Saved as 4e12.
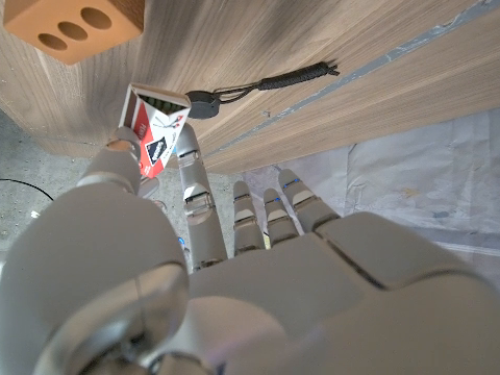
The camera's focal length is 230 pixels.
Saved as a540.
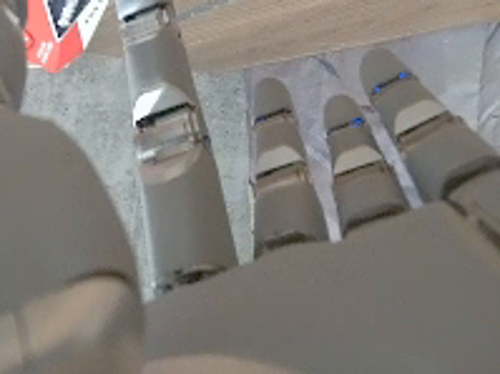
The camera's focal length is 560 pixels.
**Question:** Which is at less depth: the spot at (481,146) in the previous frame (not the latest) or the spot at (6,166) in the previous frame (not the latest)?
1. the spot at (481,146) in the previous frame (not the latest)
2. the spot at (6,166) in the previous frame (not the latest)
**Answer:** 1

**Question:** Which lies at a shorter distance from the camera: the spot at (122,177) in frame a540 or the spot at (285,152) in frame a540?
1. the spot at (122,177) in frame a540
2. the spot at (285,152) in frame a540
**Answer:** 2

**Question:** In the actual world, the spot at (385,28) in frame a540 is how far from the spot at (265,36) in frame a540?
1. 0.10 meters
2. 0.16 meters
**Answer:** 2

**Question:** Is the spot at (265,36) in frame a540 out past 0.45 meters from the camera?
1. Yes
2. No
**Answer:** 1

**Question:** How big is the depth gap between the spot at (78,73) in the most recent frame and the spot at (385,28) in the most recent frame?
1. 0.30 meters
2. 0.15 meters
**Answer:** 1

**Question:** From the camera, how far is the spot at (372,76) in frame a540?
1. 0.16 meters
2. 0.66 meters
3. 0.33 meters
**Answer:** 1

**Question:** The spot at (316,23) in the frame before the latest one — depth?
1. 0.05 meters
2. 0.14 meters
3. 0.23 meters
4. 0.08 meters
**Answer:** 3

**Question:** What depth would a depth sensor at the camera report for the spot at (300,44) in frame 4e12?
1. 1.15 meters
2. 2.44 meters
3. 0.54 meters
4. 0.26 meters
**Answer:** 4

